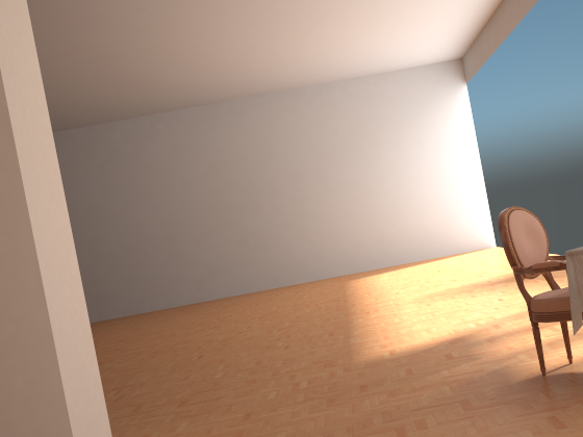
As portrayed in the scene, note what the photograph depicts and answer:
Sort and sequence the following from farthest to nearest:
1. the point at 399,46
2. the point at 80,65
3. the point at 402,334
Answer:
the point at 399,46
the point at 80,65
the point at 402,334

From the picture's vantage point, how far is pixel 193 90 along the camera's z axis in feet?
57.1

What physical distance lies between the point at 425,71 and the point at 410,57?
49.9 inches

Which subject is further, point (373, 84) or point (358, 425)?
point (373, 84)

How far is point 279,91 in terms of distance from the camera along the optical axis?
63.2 feet

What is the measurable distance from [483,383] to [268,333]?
17.4ft

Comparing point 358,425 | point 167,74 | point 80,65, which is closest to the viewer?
point 358,425

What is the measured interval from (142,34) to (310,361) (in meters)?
6.78

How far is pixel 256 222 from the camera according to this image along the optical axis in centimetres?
1931

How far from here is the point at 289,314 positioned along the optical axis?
12.0m

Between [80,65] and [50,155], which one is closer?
[50,155]

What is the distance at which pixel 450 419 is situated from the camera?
4.30 m

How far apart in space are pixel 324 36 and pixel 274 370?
8602 mm

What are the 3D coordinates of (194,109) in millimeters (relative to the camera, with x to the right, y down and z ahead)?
(-1991, -2241, 19411)

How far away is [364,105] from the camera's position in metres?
19.2

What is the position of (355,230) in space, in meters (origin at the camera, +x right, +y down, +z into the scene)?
(1.34, 0.25, 19.20)

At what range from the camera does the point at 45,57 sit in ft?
42.6

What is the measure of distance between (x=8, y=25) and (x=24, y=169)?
0.79m

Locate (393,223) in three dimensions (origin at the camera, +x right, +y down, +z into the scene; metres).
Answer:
(2.12, 0.10, 19.15)

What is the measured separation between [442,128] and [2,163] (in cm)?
1522

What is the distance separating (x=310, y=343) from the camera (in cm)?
840

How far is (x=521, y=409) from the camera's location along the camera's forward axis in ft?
13.8

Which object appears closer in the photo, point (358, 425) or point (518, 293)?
point (358, 425)
